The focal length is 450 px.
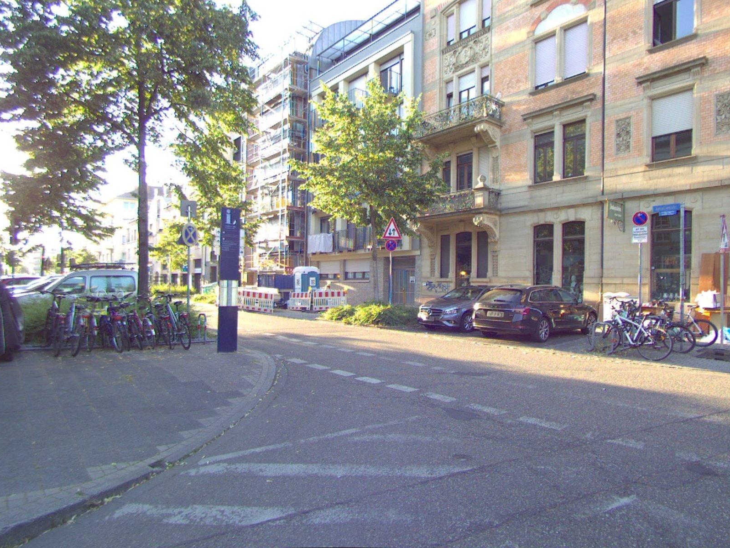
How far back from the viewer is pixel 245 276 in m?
39.1

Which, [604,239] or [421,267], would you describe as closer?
[604,239]

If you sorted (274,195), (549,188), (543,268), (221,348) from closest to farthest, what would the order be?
1. (221,348)
2. (549,188)
3. (543,268)
4. (274,195)

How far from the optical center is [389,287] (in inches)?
1024

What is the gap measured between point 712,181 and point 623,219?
263 centimetres

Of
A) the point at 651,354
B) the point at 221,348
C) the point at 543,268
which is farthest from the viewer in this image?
the point at 543,268

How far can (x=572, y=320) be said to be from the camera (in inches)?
534

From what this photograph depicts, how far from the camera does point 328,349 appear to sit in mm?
9638

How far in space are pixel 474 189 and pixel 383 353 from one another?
1234 cm

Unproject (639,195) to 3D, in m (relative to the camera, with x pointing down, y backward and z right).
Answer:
(-2.59, -15.87, 9.35)

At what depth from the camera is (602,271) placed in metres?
16.7

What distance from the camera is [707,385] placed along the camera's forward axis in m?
7.05

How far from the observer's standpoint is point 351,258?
28187mm

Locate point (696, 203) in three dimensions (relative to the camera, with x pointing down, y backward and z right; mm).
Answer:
(-2111, -14685, 10395)

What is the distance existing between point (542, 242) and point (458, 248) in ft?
15.8

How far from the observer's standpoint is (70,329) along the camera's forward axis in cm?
804

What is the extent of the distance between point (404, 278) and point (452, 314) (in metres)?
11.0

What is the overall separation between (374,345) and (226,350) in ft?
10.9

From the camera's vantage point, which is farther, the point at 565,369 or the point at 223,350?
the point at 223,350

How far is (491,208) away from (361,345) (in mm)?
11864

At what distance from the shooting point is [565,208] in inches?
702

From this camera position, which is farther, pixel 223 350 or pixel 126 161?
pixel 126 161

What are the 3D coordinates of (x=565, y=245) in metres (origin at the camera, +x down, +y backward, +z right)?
(-1.34, -23.02, 10.02)
